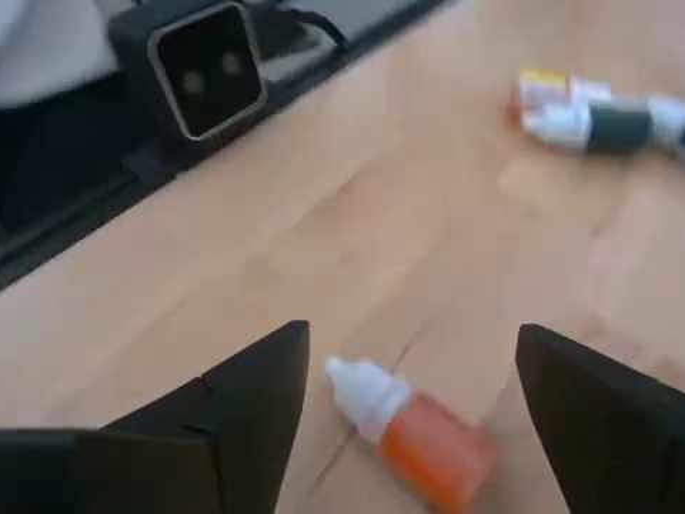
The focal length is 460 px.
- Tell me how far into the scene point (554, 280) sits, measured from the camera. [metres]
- 0.149 metres
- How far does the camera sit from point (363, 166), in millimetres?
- 191 millimetres
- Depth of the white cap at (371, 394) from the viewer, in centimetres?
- 11.4 centimetres
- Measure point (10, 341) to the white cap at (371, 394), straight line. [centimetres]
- 11.4 centimetres
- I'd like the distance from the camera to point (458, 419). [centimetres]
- 11.1 centimetres
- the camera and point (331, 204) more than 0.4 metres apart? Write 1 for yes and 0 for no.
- 0
